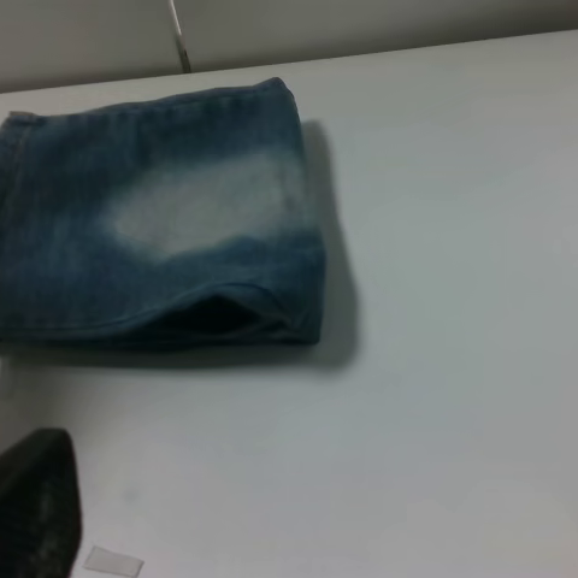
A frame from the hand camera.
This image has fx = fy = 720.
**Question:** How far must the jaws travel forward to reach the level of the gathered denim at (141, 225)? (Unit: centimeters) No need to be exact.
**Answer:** Approximately 38 cm

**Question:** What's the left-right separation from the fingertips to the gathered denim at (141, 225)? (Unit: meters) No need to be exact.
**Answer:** Left 0.13 m

